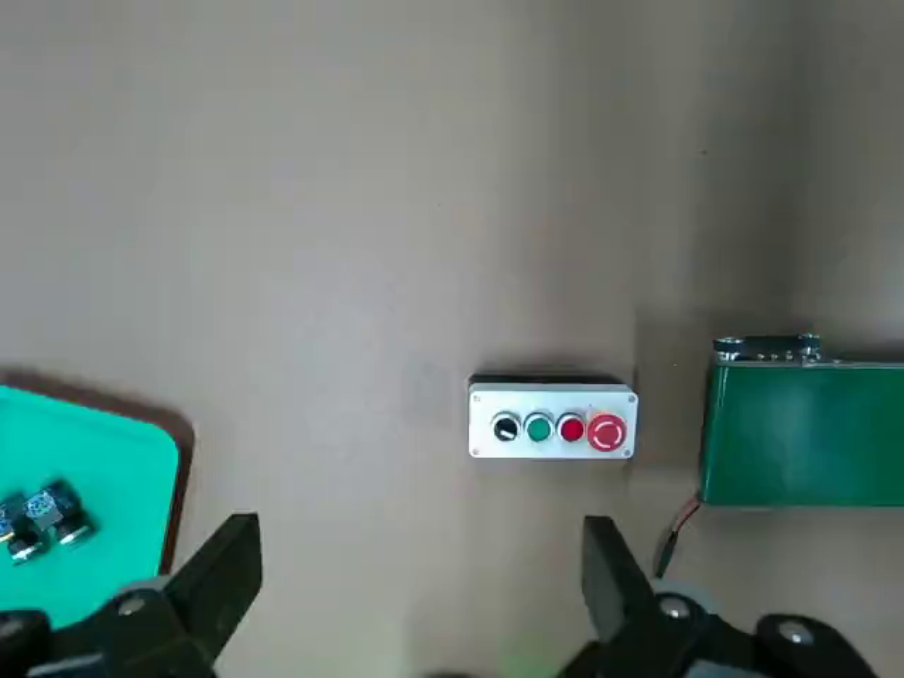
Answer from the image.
What's the actual width across the white control box (cm)? Format: JSON

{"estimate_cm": 7.6}

Longest side of the white control box — how long (cm)? Format: JSON

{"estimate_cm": 16.9}

Is the red button @ column 608, row 431's width under 6 centimetres? Format: JSON

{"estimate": true}

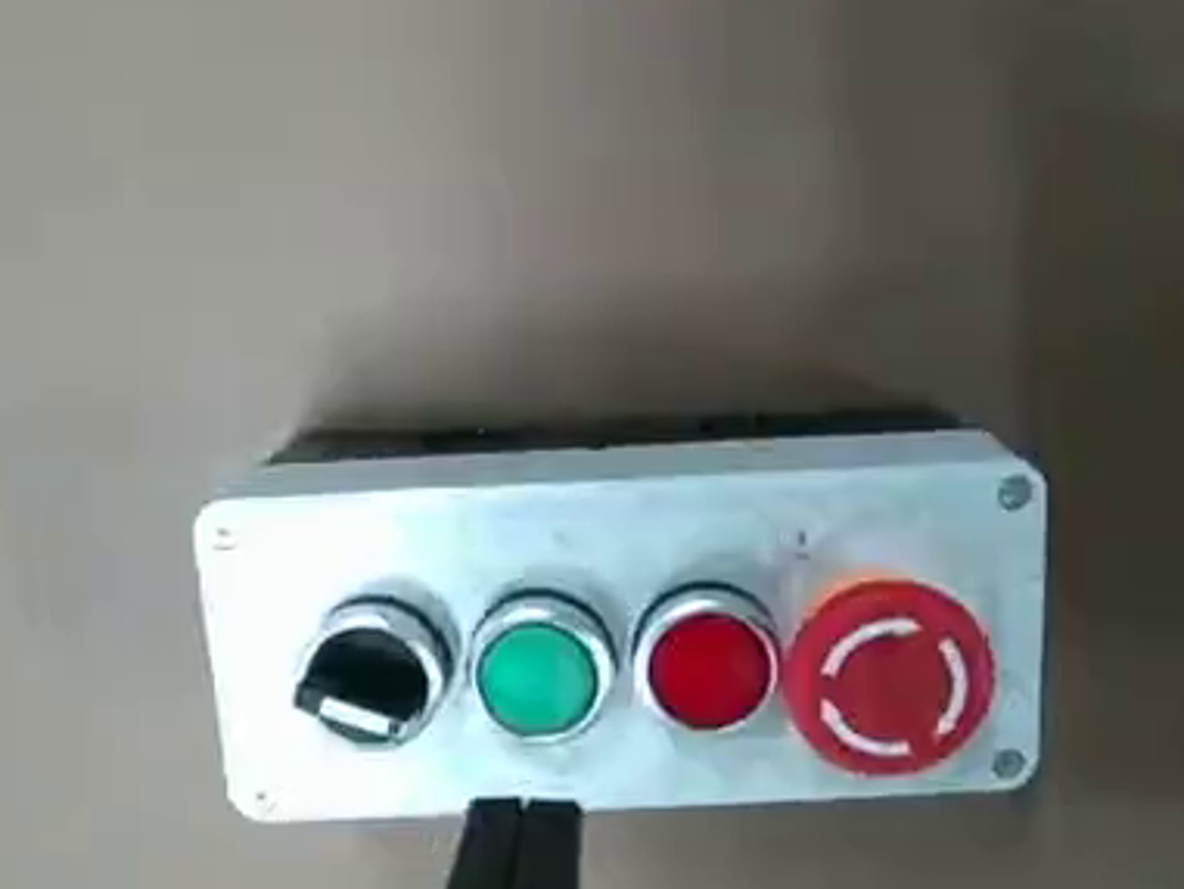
What's the actual width across the green button @ column 536, row 676 (cm)? Format: JSON

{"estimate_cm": 2.3}

